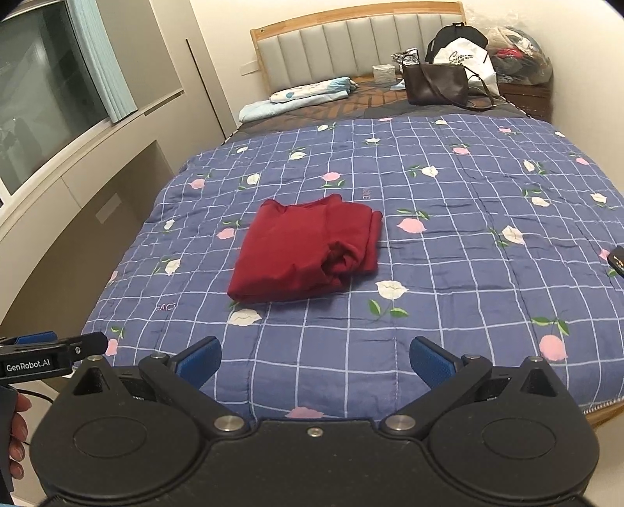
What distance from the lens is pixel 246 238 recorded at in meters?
0.538

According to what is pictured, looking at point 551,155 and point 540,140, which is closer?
point 551,155

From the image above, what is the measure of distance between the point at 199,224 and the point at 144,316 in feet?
1.028

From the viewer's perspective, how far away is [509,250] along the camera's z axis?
440 millimetres

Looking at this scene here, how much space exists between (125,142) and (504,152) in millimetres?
1635

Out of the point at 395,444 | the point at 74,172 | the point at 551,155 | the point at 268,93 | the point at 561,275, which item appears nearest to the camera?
the point at 395,444

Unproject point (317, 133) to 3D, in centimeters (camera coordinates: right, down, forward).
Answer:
(0.6, -48.1, 95.7)

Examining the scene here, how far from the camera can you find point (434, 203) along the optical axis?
1.895ft

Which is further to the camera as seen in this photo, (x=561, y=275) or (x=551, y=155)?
(x=551, y=155)

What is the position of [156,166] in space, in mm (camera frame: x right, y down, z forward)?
(-970, -626, 1506)

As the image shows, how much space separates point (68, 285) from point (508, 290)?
1.927 m

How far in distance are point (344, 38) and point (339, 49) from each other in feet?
0.304

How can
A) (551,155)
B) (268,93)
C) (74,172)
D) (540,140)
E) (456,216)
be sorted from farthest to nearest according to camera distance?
(268,93) > (74,172) > (540,140) > (551,155) > (456,216)

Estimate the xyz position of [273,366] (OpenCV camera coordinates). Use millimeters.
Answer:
(-61, 142, 407)

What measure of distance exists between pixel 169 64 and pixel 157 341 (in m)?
1.902

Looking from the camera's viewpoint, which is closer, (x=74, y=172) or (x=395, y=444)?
(x=395, y=444)

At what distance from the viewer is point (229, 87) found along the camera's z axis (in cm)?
203.7

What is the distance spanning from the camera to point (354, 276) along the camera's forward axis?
487 mm

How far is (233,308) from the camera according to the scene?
500mm

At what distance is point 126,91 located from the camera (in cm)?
150.5

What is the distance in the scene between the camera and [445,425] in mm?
52

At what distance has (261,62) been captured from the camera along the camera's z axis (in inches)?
65.29

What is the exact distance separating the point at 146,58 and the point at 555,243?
2.360m
